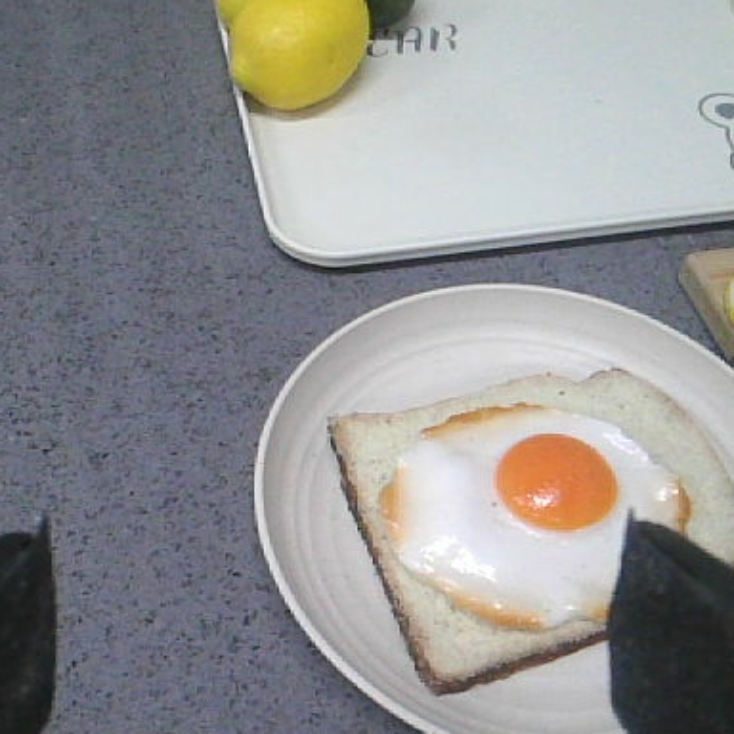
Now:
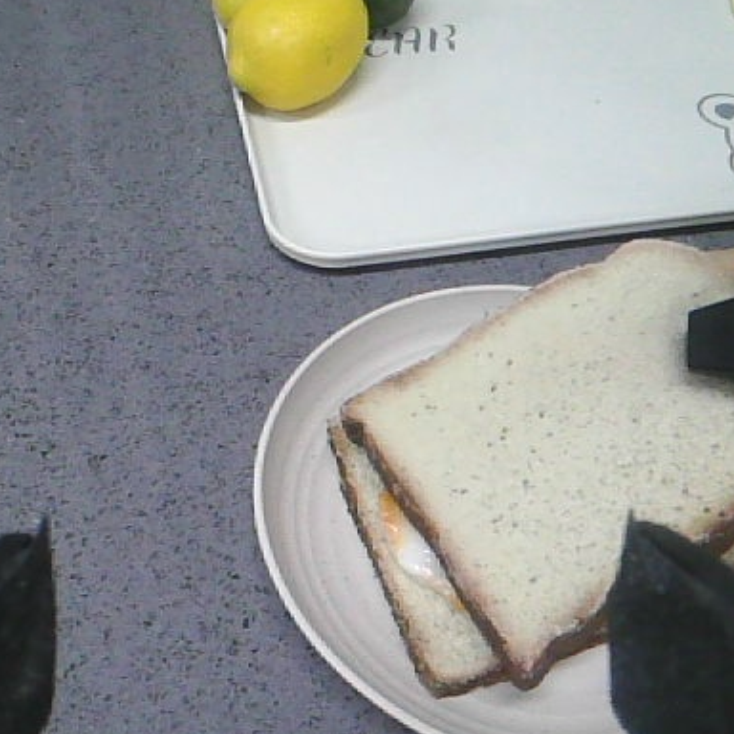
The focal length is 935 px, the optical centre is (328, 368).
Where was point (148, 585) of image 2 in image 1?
[149, 583]
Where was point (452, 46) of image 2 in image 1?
[453, 46]
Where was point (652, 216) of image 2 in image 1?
[652, 216]
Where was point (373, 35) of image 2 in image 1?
[374, 35]
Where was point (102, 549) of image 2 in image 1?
[103, 547]
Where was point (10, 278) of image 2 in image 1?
[12, 276]
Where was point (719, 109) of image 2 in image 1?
[720, 109]
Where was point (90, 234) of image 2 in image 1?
[92, 233]
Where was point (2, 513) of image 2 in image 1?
[4, 510]
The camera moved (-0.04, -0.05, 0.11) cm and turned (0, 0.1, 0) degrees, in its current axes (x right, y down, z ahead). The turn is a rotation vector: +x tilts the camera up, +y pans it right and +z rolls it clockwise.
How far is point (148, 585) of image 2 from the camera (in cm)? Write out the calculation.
Same point in image 1: (149, 583)
Lens distortion: small
Without the rotation = (149, 583) rotated by (0, -0.1, 0) degrees = (147, 583)
Disparity in y = 583 − 585 = -2 px, too small to triangulate
Depth by eye ≈ 32.7 cm
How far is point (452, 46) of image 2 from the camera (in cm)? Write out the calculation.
Same point in image 1: (453, 46)
Lens distortion: small
Without the rotation = (453, 46) rotated by (0, -0.1, 0) degrees = (451, 46)
Disparity in x = 451 − 452 = -1 px, too small to triangulate
Depth by eye ≈ 56.2 cm
